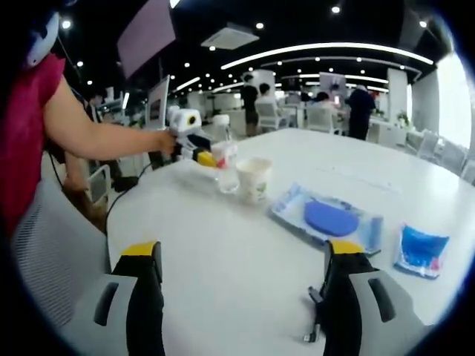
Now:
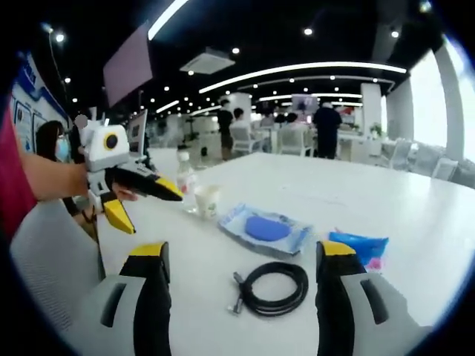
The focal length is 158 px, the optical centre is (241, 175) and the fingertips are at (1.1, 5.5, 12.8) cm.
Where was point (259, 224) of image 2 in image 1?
[322, 212]
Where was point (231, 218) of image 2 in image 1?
[286, 204]
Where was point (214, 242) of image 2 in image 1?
[265, 235]
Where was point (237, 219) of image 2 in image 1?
[293, 205]
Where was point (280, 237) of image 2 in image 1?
[350, 231]
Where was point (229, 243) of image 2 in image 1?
[285, 237]
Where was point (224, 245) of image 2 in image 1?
[278, 238]
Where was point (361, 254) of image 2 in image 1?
[423, 253]
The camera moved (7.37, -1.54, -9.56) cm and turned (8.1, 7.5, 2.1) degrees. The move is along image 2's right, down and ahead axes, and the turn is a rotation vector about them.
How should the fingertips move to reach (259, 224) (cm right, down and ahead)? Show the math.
Match in image 1: (322, 212)
Lens distortion: too large to triangulate
Depth ≈ 35.4 cm
Right of the camera ≈ 4.3 cm
Down from the camera ≈ 11.5 cm
Offset = (right, down, depth) - fingertips = (4.3, 11.5, 35.4) - (1.1, 5.5, 12.8) = (3.2, 6.0, 22.6) cm
Between the fingers? no
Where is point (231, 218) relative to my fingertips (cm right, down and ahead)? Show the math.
Match in image 1: (286, 204)
Lens distortion: small
Without the rotation = (286, 204) rotated by (-8.1, -7.5, -2.1) degrees = (267, 225)
Parallax in x = 267 - 231 = 36 px
Pixels from centre = 267 - 241 = 26 px
Depth = (focal length · move right - pixels from centre · move ahead) / parallax = (158 · 7.37 - 26 · (-9.56)) / 36 = (1164.46 - (-248.56)) / 36 = 1413.02 / 36 = 39.3 cm
Right of the camera ≈ -2.3 cm
Down from the camera ≈ 11.1 cm
Offset = (right, down, depth) - fingertips = (-2.3, 11.1, 39.3) - (1.1, 5.5, 12.8) = (-3.4, 5.6, 26.5) cm
Between the fingers? no
